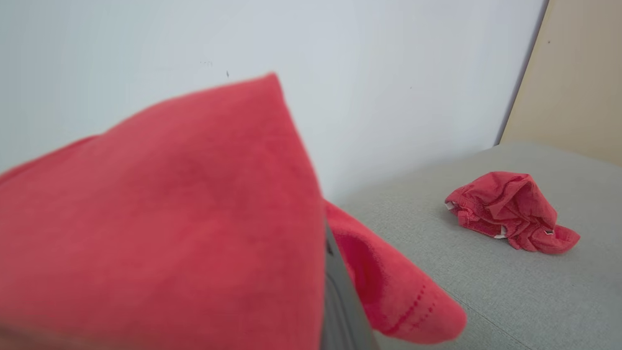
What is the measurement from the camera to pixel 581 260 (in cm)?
51.6

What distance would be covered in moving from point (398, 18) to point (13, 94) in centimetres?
70.8

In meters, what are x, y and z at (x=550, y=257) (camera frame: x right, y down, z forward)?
(0.395, 0.137, 0.513)

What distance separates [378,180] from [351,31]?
16.77 inches

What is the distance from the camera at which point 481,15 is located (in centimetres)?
90.9

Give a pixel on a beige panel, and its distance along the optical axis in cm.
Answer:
(609, 57), 102.3 cm

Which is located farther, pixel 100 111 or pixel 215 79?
pixel 215 79

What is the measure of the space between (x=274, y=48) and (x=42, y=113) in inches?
13.66

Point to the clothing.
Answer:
(143, 225)

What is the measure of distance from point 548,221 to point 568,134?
3.003 feet

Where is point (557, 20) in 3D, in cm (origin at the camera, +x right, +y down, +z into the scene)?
(88.7, -55.6, 111.2)

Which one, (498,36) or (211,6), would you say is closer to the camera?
(211,6)

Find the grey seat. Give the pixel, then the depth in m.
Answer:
(548, 312), 0.431 m

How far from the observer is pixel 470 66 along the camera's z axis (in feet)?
3.200

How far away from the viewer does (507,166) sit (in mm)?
850

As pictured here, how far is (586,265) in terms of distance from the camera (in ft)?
1.667

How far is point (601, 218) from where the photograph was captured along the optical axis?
641 millimetres

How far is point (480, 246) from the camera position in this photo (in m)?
0.534

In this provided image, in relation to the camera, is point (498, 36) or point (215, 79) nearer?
point (215, 79)

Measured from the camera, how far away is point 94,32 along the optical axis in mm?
343
